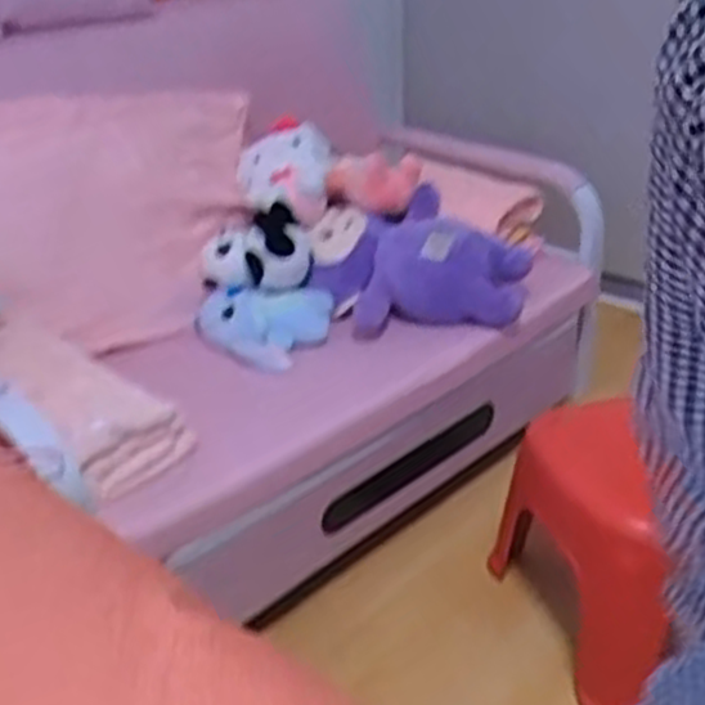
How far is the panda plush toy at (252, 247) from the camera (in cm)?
174.6
